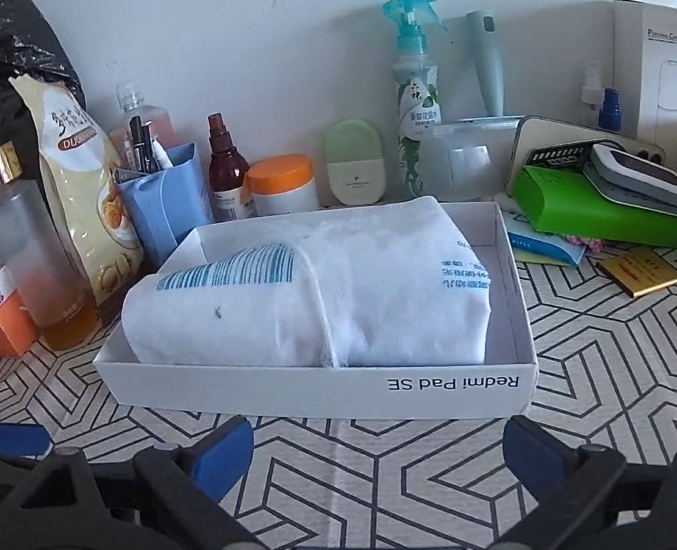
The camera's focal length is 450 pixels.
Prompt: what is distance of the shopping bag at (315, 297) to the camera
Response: Roughly 8.7 inches

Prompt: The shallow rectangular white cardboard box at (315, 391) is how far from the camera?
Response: Roughly 9.2 inches

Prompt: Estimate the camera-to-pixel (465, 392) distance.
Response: Roughly 8.4 inches

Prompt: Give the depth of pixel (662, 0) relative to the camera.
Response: Roughly 12.4 inches

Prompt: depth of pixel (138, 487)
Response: Roughly 2.8 inches

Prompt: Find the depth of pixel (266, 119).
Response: Roughly 18.1 inches

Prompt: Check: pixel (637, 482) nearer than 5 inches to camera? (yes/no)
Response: Yes

